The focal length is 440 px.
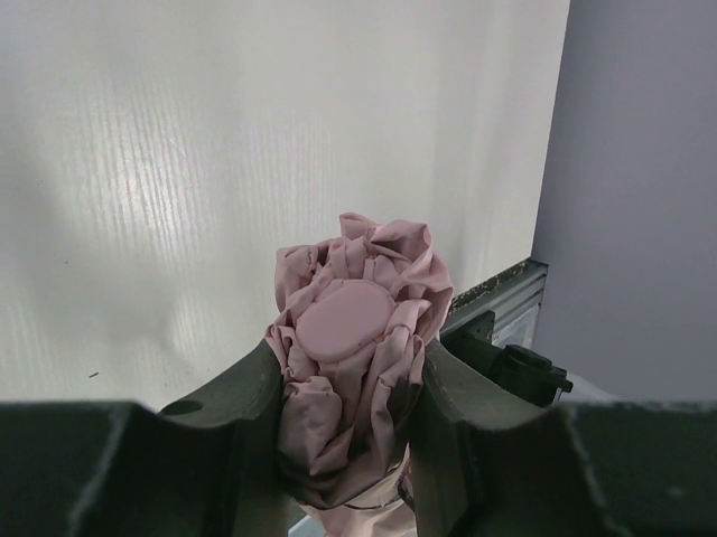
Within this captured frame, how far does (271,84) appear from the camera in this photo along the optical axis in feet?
0.967

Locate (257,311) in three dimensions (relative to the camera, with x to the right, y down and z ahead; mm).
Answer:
(-81, 30, 335)

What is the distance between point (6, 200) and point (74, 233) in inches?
1.27

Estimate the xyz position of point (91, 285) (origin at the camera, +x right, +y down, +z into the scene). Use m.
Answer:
(-0.152, 0.008, 0.243)

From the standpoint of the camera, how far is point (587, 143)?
2.311ft

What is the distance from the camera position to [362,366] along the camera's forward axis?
10.5 cm

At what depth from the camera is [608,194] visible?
27.69 inches

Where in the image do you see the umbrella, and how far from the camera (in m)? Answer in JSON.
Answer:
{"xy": [359, 336], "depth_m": 0.107}

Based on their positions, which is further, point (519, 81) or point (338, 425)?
point (519, 81)

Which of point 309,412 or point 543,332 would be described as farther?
point 543,332

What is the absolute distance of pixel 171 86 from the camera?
248 mm

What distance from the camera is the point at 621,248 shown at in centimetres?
71.4

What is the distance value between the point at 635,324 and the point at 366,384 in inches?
30.59

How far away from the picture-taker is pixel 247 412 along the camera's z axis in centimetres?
7.3

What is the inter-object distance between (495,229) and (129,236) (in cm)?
47.5

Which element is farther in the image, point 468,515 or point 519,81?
point 519,81

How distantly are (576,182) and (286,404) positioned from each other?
760 mm

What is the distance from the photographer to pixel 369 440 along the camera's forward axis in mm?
106
